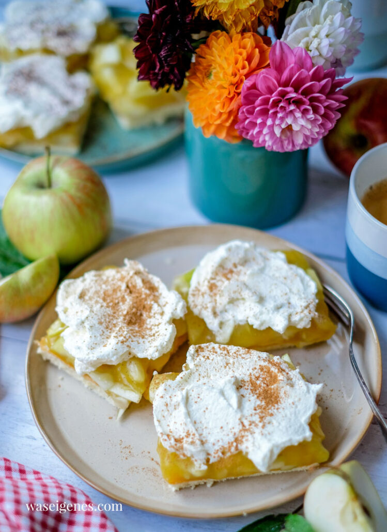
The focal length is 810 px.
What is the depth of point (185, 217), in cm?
78.3
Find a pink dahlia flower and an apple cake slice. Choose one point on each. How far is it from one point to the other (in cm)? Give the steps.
Pink dahlia flower: at (289, 102), depth ≈ 59.3 cm
Apple cake slice: at (234, 417), depth ≈ 56.7 cm
Gap across the image ≈ 23.0 cm
Depth gap = 59.3 - 56.7 = 2.6 cm
Total distance = sqrt(gap across the image^2 + depth gap^2) = sqrt(23.0^2 + 2.6^2) = 23.1 cm
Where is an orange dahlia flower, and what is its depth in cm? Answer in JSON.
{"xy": [223, 81], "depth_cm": 61.2}
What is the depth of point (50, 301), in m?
0.673
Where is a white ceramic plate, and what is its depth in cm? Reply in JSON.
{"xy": [135, 432], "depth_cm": 60.3}
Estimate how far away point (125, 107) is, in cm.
83.4
